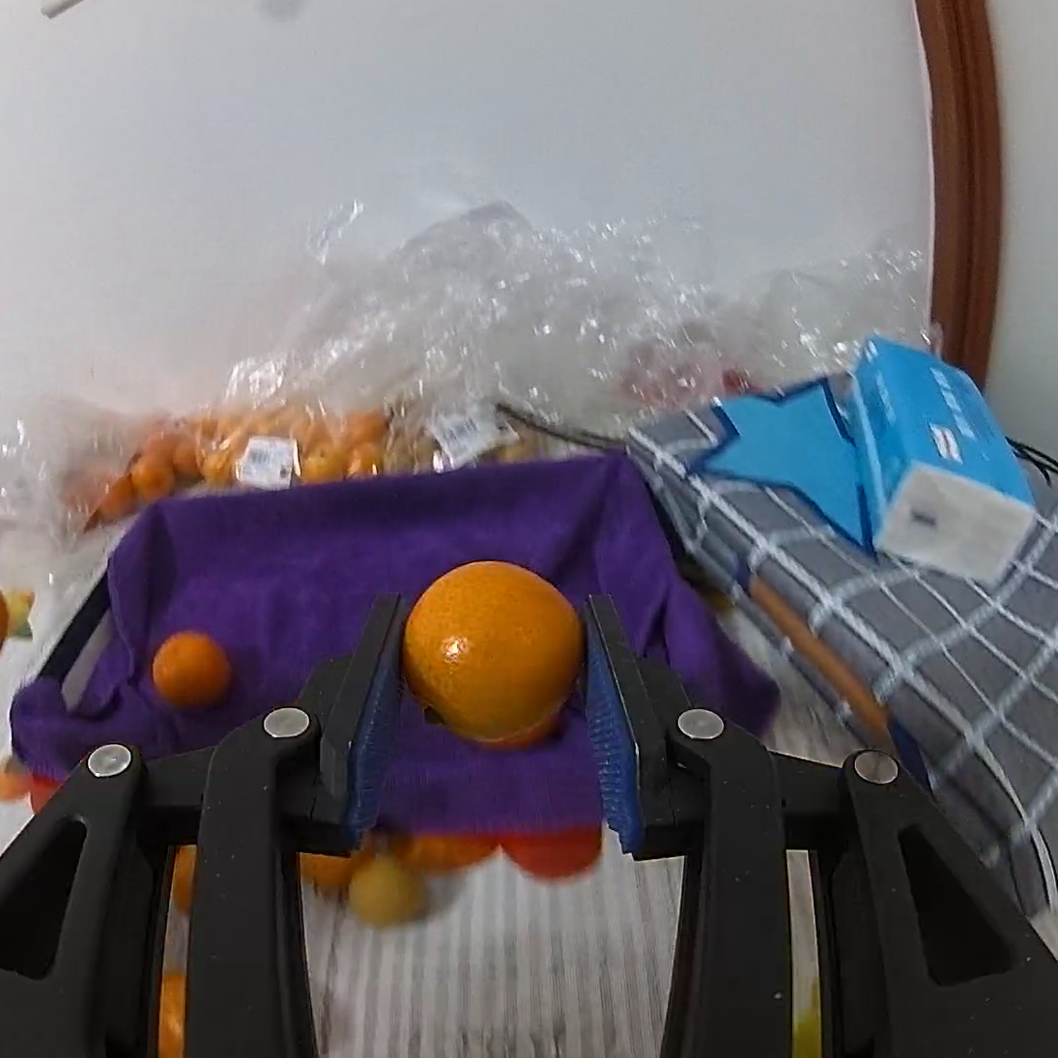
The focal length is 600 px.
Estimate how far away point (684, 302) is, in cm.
43.8
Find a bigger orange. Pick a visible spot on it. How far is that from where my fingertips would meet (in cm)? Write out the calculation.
Where the fingertips would meet: at (498, 624), depth ≈ 12.9 cm
Bigger orange: at (495, 641), depth ≈ 9.6 cm
Ahead = object depth − fingertip depth = 9.6 − 12.9 = -3.3 cm
Right of the fingertips ≈ -0.1 cm
Down from the fingertips ≈ -0.7 cm
Distance = √(ahead² + right² + down²) = √((-3.3)² + (-0.1)² + (-0.7)²) = 3.4 cm
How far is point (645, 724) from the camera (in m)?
0.079
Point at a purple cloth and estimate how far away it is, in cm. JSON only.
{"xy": [280, 576], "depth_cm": 34.2}
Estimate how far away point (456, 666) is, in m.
0.094
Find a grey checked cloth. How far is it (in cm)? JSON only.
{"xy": [962, 658], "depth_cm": 18.2}
